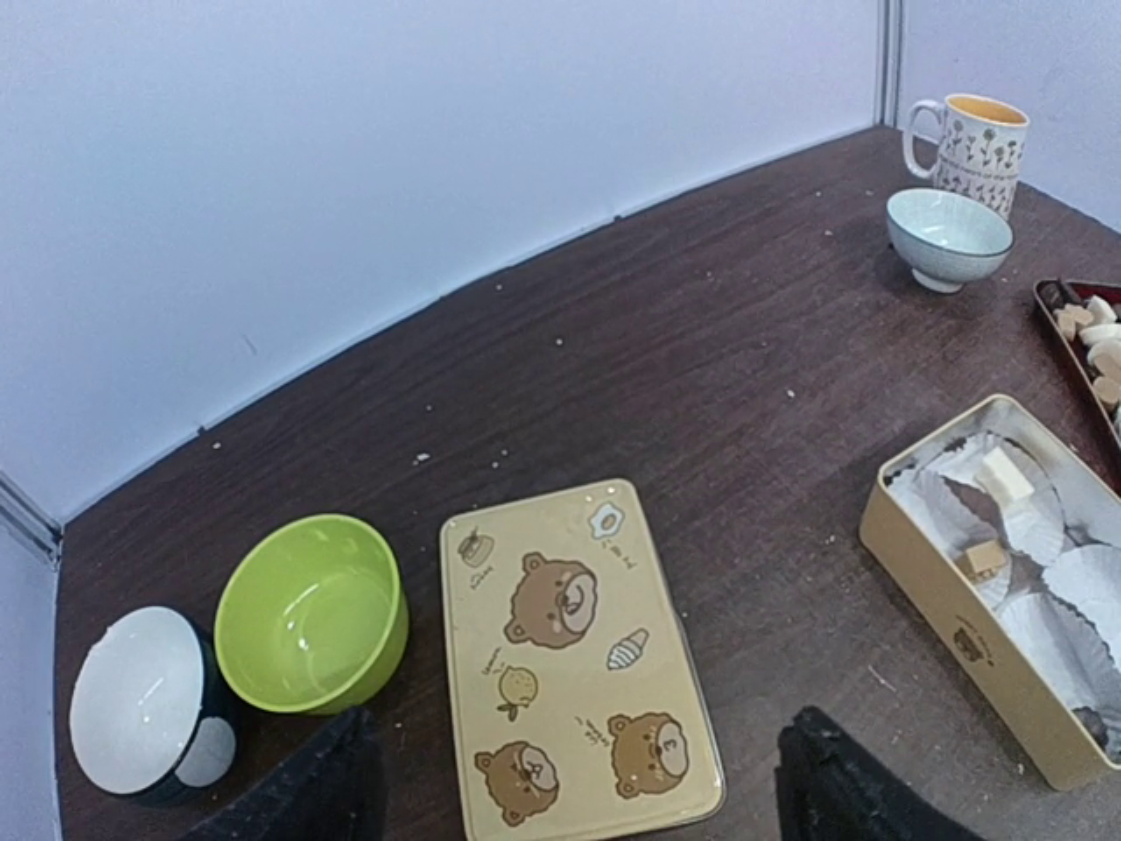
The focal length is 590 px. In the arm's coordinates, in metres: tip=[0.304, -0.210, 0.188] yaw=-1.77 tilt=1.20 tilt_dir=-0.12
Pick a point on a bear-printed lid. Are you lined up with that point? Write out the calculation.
Bear-printed lid: at (585, 740)
Where the gripper would land, going straight down: (653, 836)
Offset right in the image: about -0.029 m
Offset up in the image: about 0.045 m
Image right, in the arm's axes = (cos(yaw), sin(yaw)) = (cos(-1.77), sin(-1.77)) = (-0.198, -0.980)
Image up, in the arm's axes = (-sin(yaw), cos(yaw)) = (0.980, -0.198)
Move = offset right * image right + offset up * image up = -0.029 * (-0.198, -0.980) + 0.045 * (0.980, -0.198) = (0.050, 0.020) m
New position = tip + move = (0.304, -0.210) + (0.050, 0.020) = (0.354, -0.190) m
Distance to move = sqrt(0.050^2 + 0.020^2) = 0.054 m
Lined up (within 0.02 m)? 0.054 >= 0.02, so no
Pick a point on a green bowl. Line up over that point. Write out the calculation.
Green bowl: at (312, 612)
Where the gripper would land, going straight down: (653, 836)
Offset right in the image: about -0.187 m
Offset up in the image: about 0.115 m
Image right, in the arm's axes = (cos(yaw), sin(yaw)) = (cos(-1.77), sin(-1.77)) = (-0.198, -0.980)
Image up, in the arm's axes = (-sin(yaw), cos(yaw)) = (0.980, -0.198)
Move = offset right * image right + offset up * image up = -0.187 * (-0.198, -0.980) + 0.115 * (0.980, -0.198) = (0.150, 0.160) m
New position = tip + move = (0.304, -0.210) + (0.150, 0.160) = (0.454, -0.050) m
Distance to move = sqrt(0.150^2 + 0.160^2) = 0.219 m
Lined up to begin with (within 0.02 m)? 0.219 >= 0.02, so no
